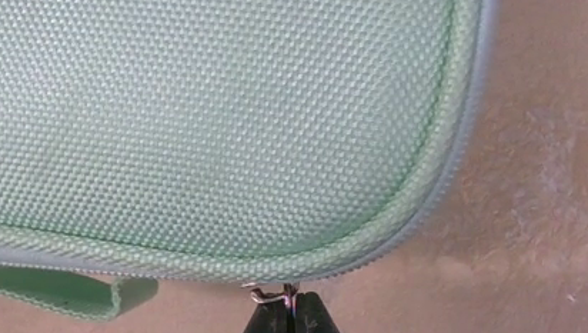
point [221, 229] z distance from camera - 117 millimetres.
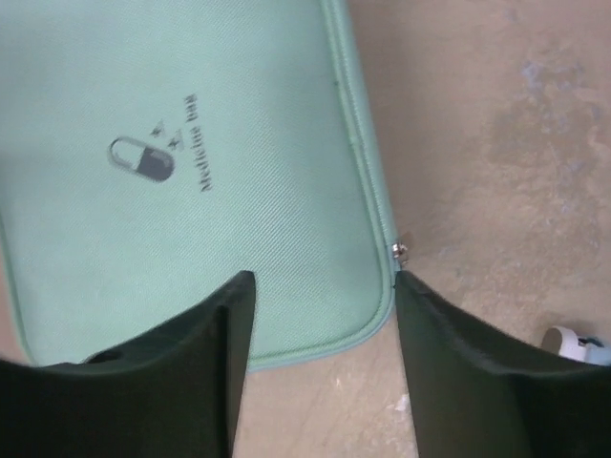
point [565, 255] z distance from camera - 287 millimetres.
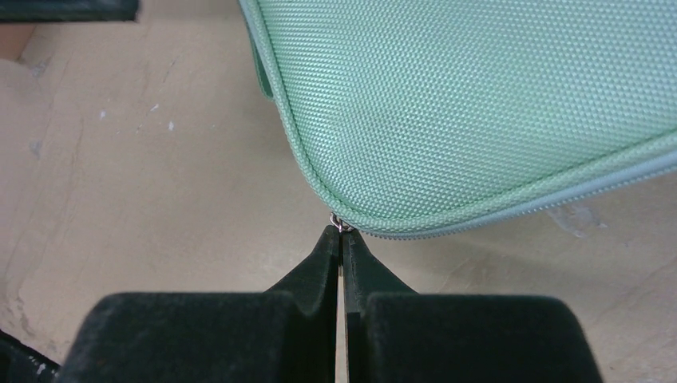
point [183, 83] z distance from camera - 257 millimetres.
